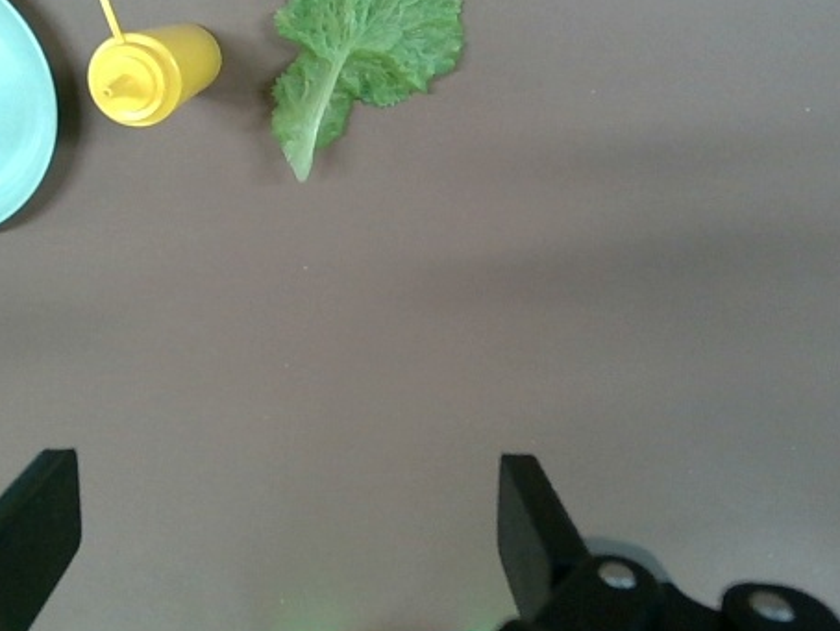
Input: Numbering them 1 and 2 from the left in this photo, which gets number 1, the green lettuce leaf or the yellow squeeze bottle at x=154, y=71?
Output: the yellow squeeze bottle
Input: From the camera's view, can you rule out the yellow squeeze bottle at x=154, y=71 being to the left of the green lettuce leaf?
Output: no
